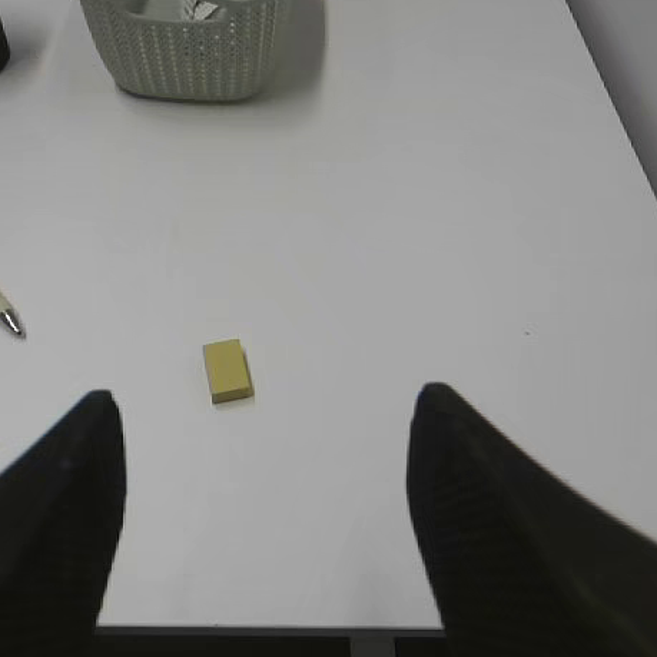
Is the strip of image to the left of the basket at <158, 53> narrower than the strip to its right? Yes
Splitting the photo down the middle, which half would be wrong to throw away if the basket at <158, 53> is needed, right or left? Left
